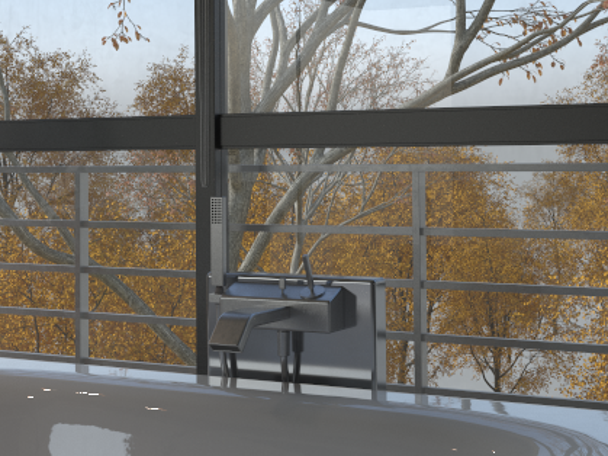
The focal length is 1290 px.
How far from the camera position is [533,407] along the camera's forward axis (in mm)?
2398

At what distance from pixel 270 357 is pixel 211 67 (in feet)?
3.16

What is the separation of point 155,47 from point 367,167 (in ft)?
4.97

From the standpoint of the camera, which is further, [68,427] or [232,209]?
[232,209]

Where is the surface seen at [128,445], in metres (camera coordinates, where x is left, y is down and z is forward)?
(0.35, 0.43, 2.61)

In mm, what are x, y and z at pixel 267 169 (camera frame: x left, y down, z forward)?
(189, -306, 6662)

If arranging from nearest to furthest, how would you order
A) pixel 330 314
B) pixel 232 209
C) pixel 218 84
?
pixel 330 314, pixel 218 84, pixel 232 209

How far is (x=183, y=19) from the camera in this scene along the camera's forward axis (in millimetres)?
5304

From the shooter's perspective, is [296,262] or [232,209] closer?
[232,209]

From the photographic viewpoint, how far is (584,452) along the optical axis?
208cm

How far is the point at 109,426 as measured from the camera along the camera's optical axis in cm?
264

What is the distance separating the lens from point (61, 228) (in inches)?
633

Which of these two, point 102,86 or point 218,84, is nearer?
point 218,84

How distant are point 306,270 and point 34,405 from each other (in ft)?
2.14

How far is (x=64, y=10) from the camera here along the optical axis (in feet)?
18.7

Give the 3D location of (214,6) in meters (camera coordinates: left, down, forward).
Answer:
(0.24, -0.59, 3.38)

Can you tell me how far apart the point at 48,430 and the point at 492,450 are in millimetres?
969

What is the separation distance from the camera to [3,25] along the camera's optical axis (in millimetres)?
5735

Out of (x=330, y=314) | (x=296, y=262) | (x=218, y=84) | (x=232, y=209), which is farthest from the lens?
(x=296, y=262)

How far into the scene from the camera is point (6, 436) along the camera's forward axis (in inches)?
108

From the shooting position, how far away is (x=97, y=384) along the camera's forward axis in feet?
8.91

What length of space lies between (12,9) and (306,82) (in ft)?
5.23

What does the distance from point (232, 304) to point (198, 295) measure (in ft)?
2.45
